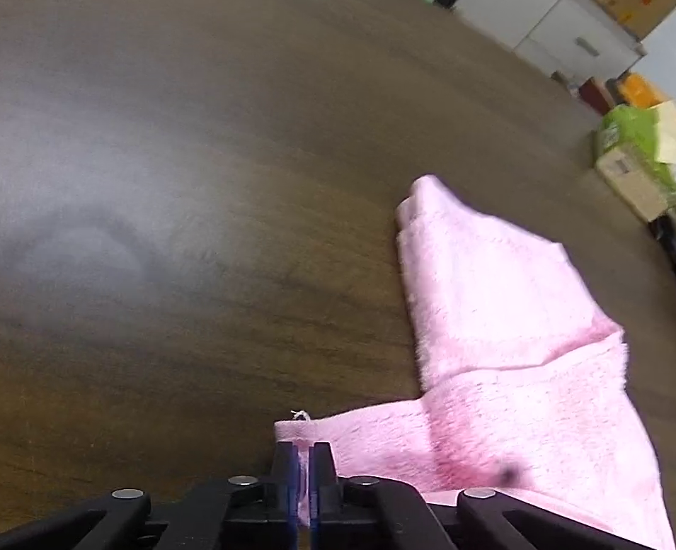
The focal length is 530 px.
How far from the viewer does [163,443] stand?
0.157 metres

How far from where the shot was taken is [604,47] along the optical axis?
1.590m

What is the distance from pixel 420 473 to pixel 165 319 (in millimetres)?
111

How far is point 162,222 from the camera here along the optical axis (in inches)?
8.03

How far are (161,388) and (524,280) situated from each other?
0.683 feet

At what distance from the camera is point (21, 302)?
6.13 inches

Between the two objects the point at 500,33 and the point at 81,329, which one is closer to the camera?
the point at 81,329

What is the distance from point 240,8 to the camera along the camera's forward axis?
0.333 m

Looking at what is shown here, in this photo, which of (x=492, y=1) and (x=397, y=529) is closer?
(x=397, y=529)

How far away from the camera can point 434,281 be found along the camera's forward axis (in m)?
0.247

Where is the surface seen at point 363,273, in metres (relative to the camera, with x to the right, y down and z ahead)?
(0.012, -0.001, 0.245)

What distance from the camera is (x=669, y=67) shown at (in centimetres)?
150.0

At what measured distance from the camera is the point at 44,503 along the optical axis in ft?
0.415

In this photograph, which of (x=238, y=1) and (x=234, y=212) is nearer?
(x=234, y=212)

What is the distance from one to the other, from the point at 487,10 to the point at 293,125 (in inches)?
61.31

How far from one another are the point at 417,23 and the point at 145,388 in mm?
461

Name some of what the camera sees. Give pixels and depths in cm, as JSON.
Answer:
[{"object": "pink towel", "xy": [509, 348], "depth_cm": 25.2}]

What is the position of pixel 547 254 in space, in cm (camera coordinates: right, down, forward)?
(13.3, -1.5, 31.9)
